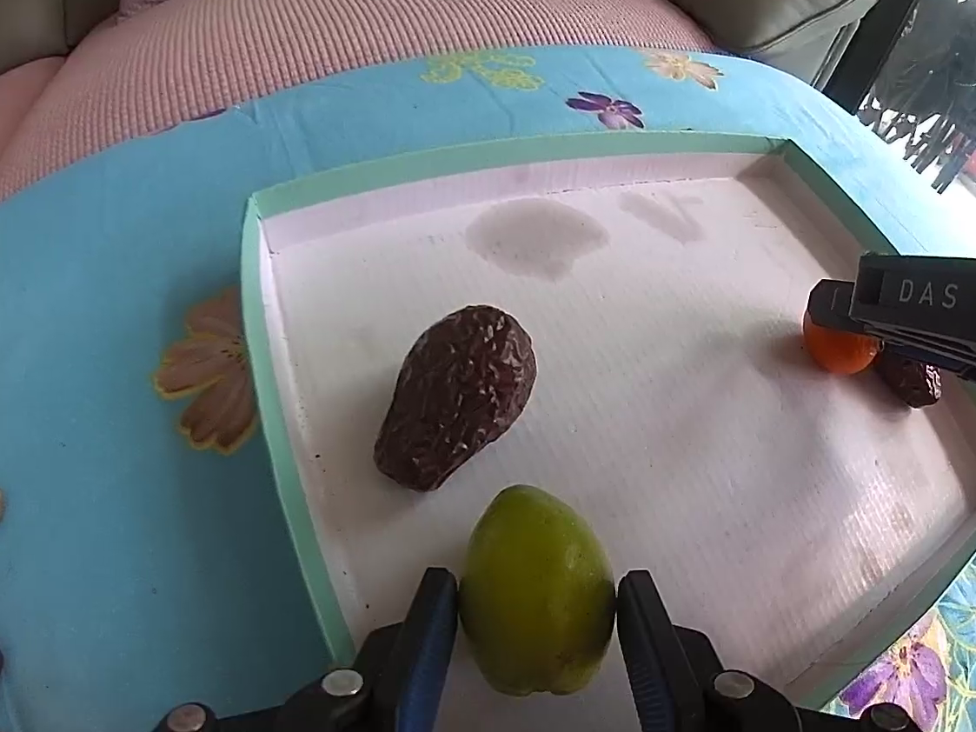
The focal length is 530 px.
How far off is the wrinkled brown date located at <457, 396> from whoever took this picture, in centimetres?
around 14.1 centimetres
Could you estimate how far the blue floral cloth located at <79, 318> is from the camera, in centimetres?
around 16.5 centimetres
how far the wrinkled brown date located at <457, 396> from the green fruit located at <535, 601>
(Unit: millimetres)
around 61 millimetres
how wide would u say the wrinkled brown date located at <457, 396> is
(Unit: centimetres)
around 3.5 centimetres
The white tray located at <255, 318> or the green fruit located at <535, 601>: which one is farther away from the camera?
the white tray
